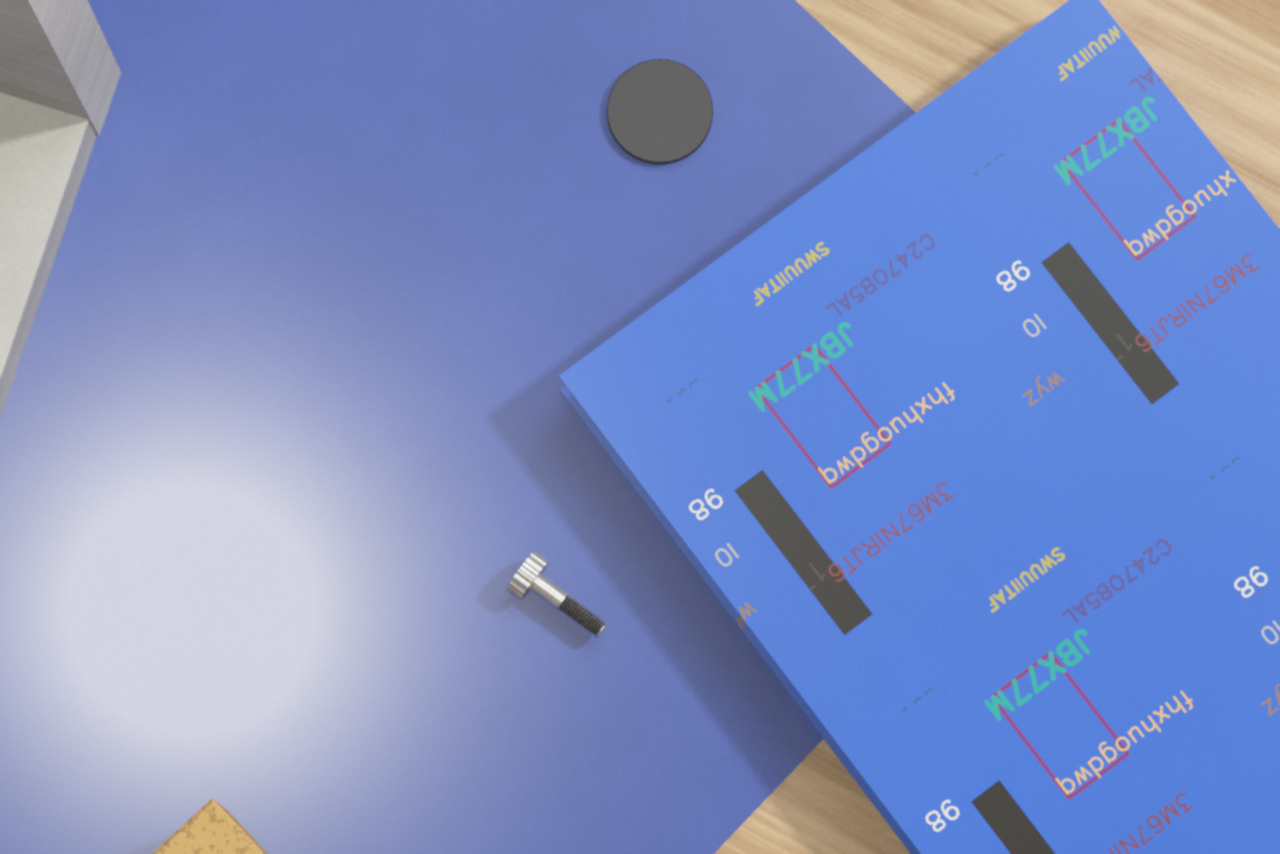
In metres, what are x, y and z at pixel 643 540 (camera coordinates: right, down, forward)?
(0.001, 0.022, 0.841)

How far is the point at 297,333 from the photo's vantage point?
33.35 inches

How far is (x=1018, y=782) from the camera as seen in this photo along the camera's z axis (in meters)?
0.82

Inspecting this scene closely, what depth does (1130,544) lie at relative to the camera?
32.42 inches

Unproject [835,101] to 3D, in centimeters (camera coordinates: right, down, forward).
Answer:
(3.9, -6.5, 85.5)

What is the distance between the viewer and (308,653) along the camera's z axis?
32.95 inches

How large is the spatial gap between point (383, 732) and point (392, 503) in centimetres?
4.5

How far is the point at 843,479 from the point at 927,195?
5.9 centimetres

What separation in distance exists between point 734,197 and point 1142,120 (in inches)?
3.24

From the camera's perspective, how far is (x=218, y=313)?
848 millimetres

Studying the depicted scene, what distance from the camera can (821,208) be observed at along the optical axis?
0.83 m

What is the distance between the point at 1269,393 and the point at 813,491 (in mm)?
91

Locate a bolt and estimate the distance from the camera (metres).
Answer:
(552,593), 0.832 metres

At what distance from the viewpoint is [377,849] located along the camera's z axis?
83.1cm

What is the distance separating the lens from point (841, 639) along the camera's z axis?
0.82 metres
